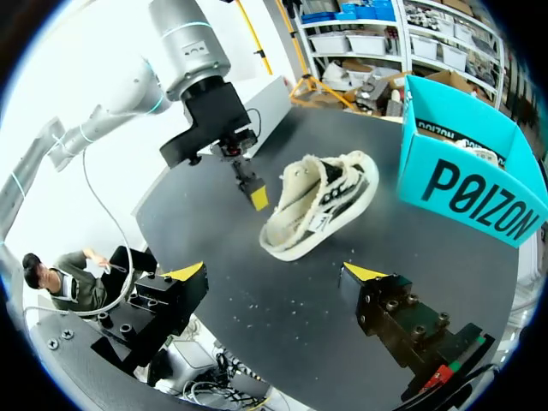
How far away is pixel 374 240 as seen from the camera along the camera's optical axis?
272mm

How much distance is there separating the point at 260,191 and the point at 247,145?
0.06 metres

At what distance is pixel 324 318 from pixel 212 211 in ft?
1.15

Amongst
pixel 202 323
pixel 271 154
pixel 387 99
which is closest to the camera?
pixel 202 323

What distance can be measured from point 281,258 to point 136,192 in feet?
5.05

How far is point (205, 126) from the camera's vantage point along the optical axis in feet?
0.58

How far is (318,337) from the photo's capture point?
21.6cm

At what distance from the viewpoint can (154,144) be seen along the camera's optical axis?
123.9cm

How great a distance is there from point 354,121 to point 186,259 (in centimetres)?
59.1

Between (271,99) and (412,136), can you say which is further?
(271,99)

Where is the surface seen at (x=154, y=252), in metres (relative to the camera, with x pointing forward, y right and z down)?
(0.438, -0.357, 0.143)

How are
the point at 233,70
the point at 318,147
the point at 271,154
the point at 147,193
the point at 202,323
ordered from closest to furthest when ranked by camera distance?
the point at 202,323
the point at 318,147
the point at 271,154
the point at 147,193
the point at 233,70

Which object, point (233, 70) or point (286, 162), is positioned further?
point (233, 70)

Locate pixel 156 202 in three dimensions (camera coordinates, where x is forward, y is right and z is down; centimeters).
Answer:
(57.5, -44.5, -0.6)

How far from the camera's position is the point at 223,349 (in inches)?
28.80

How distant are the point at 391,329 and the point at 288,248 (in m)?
0.23

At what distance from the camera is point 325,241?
0.993ft

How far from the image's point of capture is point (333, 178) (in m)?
0.26

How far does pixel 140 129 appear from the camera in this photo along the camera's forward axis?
1.09 meters

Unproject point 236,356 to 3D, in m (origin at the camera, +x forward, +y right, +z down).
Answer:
(0.229, -0.067, 0.268)

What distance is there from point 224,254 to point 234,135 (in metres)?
0.25

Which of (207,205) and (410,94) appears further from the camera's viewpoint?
(207,205)

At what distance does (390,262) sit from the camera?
24.1 centimetres
